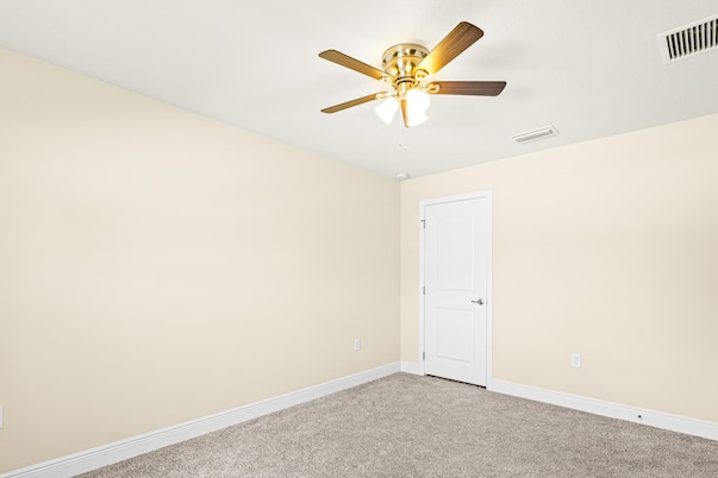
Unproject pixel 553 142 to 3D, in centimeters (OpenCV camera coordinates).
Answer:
(179, -90, 354)

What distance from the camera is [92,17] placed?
1878mm

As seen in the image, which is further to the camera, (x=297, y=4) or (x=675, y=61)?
(x=675, y=61)

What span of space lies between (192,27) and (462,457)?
3018 mm

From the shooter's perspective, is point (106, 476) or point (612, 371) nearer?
point (106, 476)

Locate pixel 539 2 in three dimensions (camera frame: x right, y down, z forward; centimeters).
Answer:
(82, -107, 175)

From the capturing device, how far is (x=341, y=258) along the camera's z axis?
4103mm

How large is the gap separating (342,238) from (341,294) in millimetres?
602

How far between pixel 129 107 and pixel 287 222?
1518mm

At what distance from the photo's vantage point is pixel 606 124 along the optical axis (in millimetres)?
3095

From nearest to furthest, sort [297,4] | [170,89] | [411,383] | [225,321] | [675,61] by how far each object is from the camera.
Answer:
[297,4] → [675,61] → [170,89] → [225,321] → [411,383]

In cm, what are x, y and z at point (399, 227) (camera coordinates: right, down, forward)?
(52, -14, 491)

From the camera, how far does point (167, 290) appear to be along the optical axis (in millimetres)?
2752

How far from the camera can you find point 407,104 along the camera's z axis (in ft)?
7.02

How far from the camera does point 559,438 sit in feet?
9.28

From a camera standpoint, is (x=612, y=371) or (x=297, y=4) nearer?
(x=297, y=4)

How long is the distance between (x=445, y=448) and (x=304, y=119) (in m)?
2.68

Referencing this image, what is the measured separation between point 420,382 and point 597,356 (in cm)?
176

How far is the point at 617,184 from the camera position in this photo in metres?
3.34

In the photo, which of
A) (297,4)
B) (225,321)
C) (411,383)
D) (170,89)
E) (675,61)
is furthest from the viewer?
(411,383)

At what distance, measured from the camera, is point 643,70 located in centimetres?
229

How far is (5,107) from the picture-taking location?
2.15m

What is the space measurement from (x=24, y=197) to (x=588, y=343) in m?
4.34
